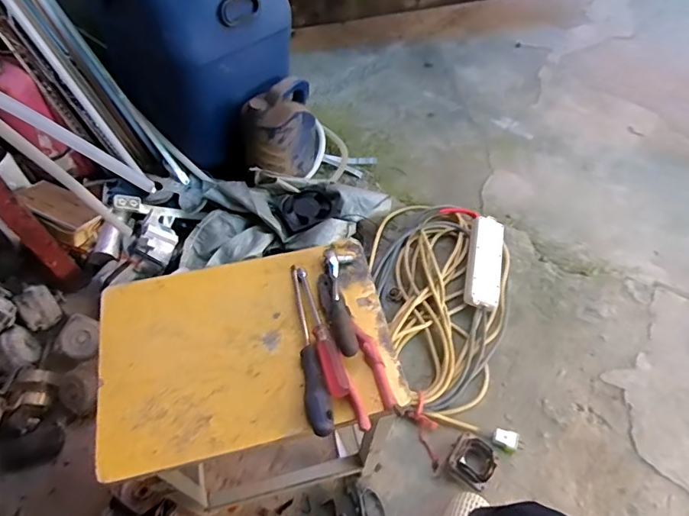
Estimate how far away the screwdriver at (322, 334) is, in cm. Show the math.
Edges: (295, 270), (344, 397)
True size across the view ~ 16.2 cm
Apparent size = sqrt((344 - 295)**2 + (397 - 270)**2) = 136 px
Focal length ~ 470 px
Depth = focal length * true size / apparent size = 470 * 16.2 / 136 = 56.0 cm
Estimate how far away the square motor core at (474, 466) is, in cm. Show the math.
Edges: (452, 444), (494, 472)
True size across the view ~ 9.6 cm
Apparent size = sqrt((494 - 452)**2 + (472 - 444)**2) = 50 px
Depth = focal length * true size / apparent size = 470 * 9.6 / 50 = 90.2 cm
